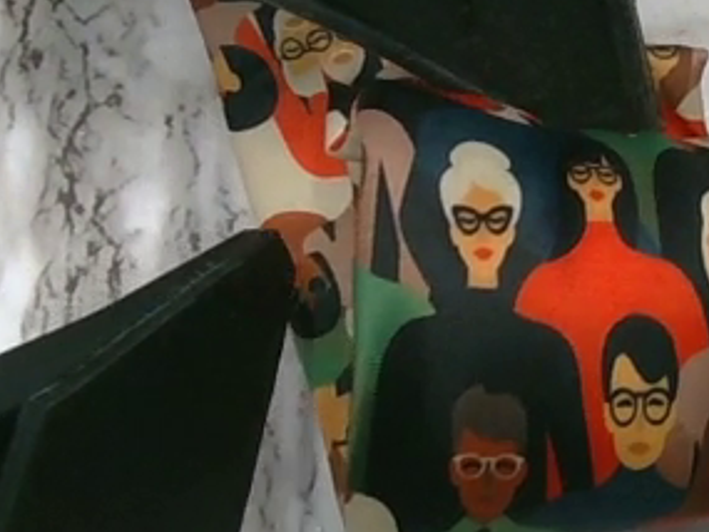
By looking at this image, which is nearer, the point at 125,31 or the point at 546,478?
the point at 546,478

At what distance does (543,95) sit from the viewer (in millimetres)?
138

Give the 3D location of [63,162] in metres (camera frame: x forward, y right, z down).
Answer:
(0.179, -0.050, -0.018)

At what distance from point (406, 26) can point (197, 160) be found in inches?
2.11

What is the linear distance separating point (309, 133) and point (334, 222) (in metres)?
0.016

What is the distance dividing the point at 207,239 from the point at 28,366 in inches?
2.67

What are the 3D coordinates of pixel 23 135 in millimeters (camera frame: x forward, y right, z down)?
(181, -57, -23)

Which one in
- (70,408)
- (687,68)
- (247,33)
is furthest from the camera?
(247,33)

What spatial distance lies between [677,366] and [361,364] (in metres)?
0.037

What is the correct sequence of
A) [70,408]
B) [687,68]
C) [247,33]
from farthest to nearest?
[247,33]
[687,68]
[70,408]

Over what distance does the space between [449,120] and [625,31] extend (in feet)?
0.094

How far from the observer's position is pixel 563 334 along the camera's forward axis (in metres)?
0.113

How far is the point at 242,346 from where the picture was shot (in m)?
0.139

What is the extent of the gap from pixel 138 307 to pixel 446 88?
0.167ft

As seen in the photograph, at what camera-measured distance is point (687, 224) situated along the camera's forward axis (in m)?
0.117

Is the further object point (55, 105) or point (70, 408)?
point (55, 105)

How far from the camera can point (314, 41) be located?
0.540 ft

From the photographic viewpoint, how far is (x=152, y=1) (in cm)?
18.0

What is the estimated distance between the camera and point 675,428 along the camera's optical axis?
11.4cm

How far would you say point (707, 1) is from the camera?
16.4 centimetres

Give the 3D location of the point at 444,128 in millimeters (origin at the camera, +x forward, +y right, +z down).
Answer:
(124, 12, -18)

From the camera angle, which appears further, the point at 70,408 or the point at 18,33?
the point at 18,33

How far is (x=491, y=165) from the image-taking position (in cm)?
12.1
